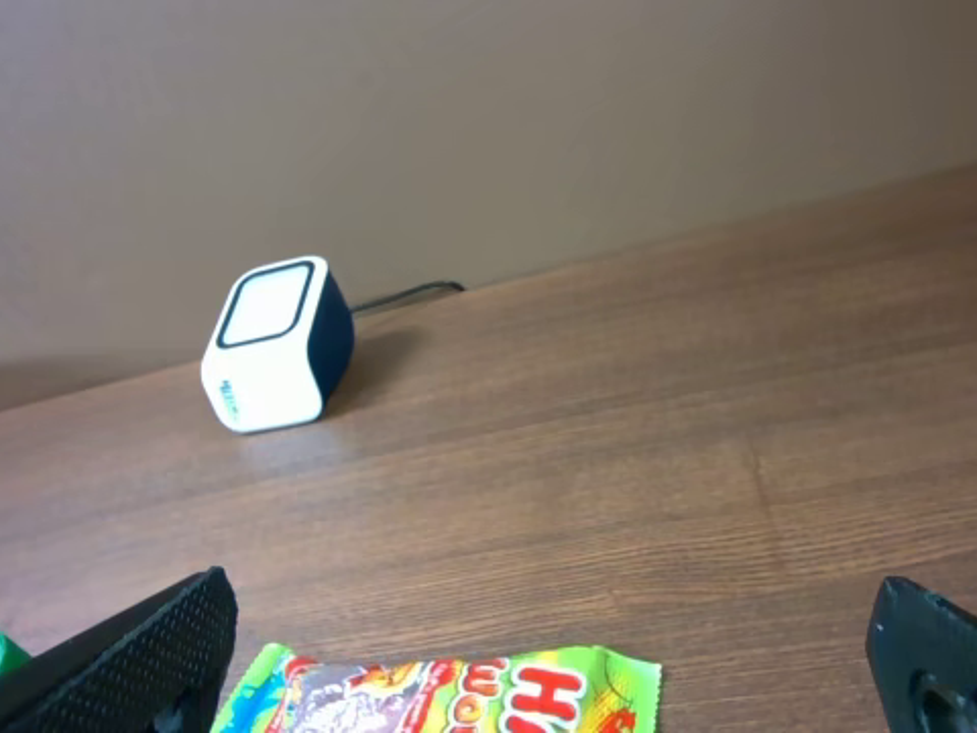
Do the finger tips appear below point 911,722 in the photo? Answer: No.
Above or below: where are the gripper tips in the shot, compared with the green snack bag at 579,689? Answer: In the shot, the gripper tips are above the green snack bag at 579,689.
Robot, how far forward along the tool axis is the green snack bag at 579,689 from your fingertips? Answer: Estimated 9.5 cm.
